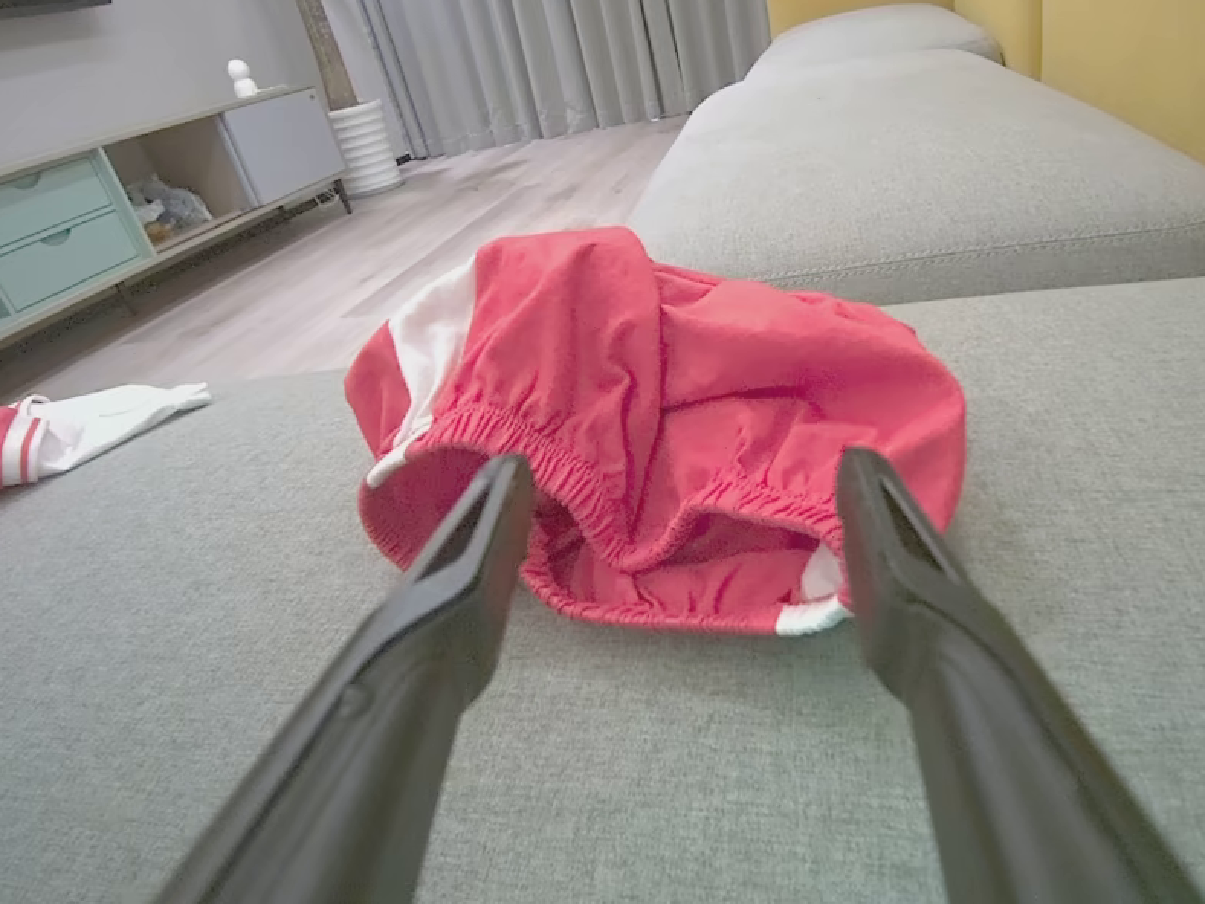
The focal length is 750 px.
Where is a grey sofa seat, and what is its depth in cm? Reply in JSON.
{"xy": [900, 176], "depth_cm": 66.7}
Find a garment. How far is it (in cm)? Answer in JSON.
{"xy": [683, 387], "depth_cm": 24.7}
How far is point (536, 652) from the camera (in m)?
0.225
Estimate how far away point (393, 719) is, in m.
0.069
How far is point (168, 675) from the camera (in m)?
0.251
